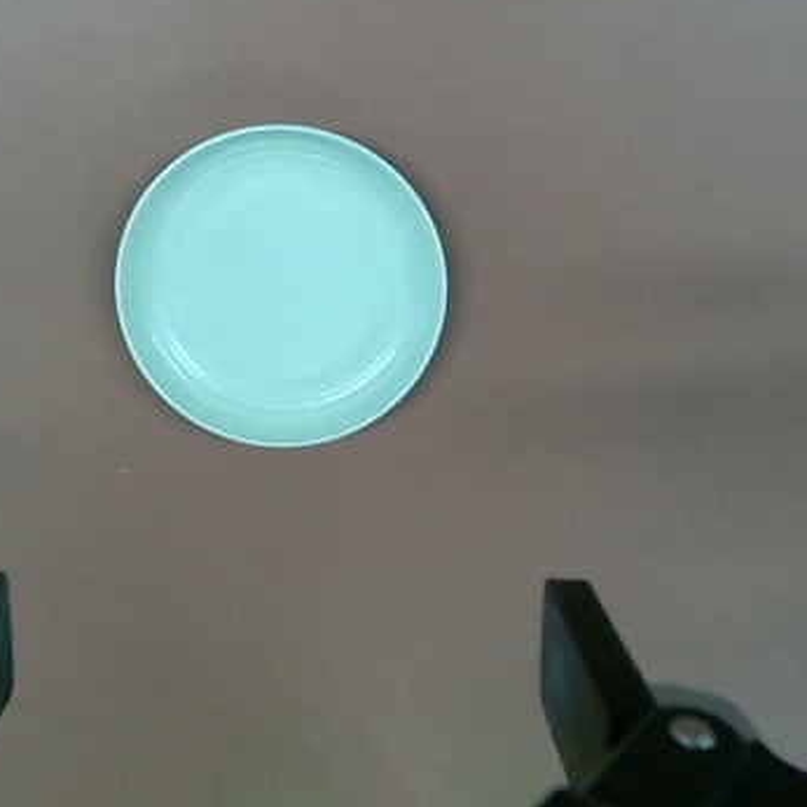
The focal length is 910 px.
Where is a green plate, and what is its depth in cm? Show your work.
Position in the image: (279, 265)
Edge pixels: (115, 285), (445, 285)
Size in pixels = 445 − 115 = 330 px
Real size ≈ 19.9 cm
Distance = focal length × real size / size in pixels = 910 × 19.9 / 330 = 54.9 cm
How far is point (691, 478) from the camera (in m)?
0.592
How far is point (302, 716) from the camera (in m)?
0.633
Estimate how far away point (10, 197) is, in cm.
55.9
